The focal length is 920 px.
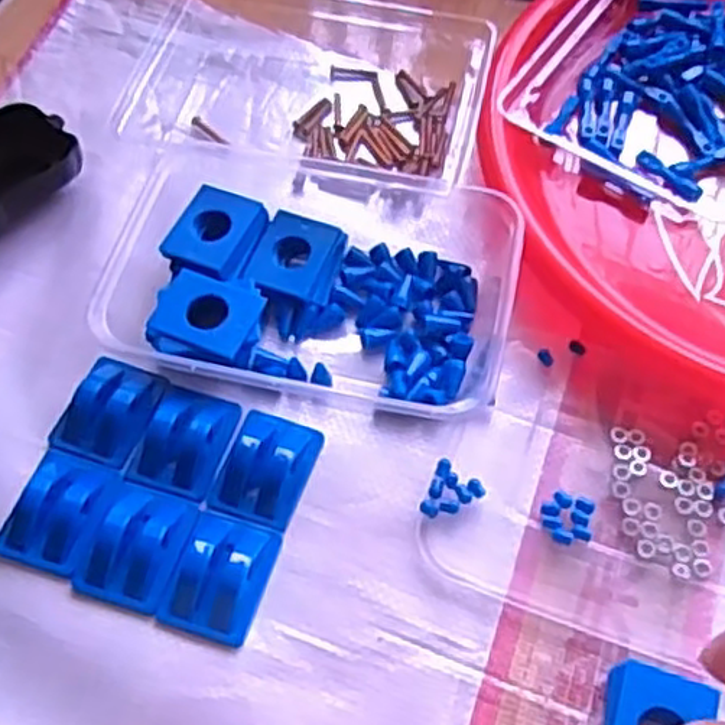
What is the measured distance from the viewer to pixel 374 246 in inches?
16.86

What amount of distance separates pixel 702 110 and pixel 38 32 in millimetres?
367

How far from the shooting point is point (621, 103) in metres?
0.46

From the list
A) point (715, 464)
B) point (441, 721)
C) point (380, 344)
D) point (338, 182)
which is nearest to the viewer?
point (441, 721)

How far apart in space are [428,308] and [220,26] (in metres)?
0.23

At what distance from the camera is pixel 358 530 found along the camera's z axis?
0.37m

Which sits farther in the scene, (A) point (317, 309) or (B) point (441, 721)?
(A) point (317, 309)

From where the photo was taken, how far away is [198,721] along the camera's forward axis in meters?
0.33

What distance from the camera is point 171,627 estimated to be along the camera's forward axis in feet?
1.14

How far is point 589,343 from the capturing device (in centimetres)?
40.1

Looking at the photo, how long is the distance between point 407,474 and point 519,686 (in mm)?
89

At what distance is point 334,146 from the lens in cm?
46.7

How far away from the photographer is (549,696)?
1.094 feet

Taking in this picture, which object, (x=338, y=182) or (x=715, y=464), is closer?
(x=715, y=464)

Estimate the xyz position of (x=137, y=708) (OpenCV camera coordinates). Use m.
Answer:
(-0.077, 0.119, 0.335)

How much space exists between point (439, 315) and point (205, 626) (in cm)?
15.8

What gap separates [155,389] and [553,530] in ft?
0.57

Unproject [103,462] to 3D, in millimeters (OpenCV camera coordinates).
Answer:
(-104, 40, 381)

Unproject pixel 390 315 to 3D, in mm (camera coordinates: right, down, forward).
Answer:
(13, -21, 408)

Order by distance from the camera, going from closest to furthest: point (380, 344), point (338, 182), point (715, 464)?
1. point (715, 464)
2. point (380, 344)
3. point (338, 182)

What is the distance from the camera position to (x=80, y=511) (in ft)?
1.18

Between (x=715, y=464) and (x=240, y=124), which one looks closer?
(x=715, y=464)

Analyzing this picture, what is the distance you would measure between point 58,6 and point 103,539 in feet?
1.07
